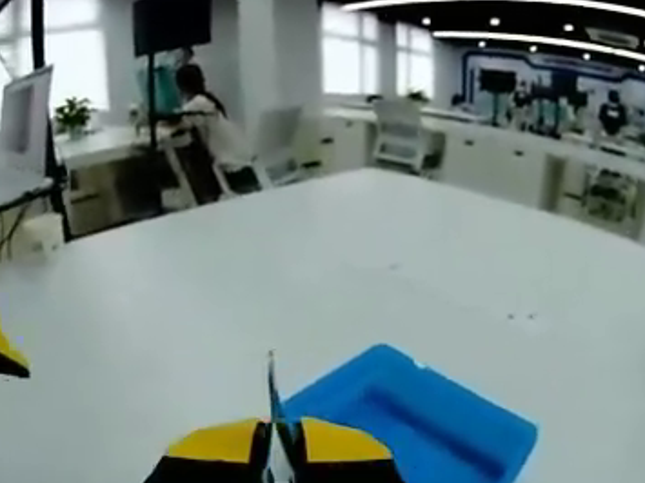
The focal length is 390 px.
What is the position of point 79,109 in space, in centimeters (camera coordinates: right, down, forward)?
(-196.1, -109.0, 255.6)

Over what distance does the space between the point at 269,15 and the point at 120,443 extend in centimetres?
447.3

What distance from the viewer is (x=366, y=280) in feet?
1.808

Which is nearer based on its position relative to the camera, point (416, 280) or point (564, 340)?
point (564, 340)

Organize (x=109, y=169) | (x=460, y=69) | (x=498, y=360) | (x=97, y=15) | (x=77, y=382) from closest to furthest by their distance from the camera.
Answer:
(x=77, y=382), (x=498, y=360), (x=109, y=169), (x=97, y=15), (x=460, y=69)

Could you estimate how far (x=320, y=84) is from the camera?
4559mm

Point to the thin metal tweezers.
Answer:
(271, 394)

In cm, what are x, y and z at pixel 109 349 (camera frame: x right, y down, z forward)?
(-23.6, 12.4, 37.4)

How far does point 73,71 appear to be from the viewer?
3.393 m

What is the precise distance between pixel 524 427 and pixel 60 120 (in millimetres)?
3389

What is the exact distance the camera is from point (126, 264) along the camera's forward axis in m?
0.568

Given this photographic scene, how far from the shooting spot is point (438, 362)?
389 mm

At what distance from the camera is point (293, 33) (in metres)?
4.027

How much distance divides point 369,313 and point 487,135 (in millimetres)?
2477

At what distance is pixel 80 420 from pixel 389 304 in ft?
1.267

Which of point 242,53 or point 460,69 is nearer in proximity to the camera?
point 242,53

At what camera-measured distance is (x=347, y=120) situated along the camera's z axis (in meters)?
3.335

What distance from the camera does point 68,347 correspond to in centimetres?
36.4
